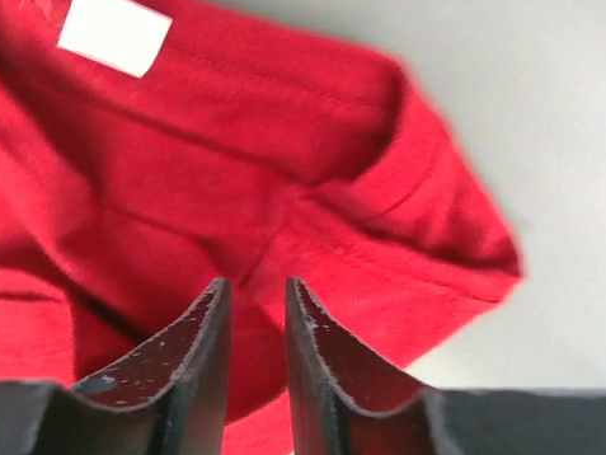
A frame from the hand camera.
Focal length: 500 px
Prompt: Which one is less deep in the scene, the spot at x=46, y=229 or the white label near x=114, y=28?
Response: white label near x=114, y=28

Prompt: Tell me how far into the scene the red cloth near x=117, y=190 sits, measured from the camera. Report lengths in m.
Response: 0.174

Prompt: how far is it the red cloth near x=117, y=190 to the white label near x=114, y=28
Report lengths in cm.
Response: 5.9

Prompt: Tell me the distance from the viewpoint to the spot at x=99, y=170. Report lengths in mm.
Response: 170

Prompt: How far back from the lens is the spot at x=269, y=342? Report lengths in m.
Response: 0.195

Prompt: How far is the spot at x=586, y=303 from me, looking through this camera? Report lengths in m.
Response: 0.187

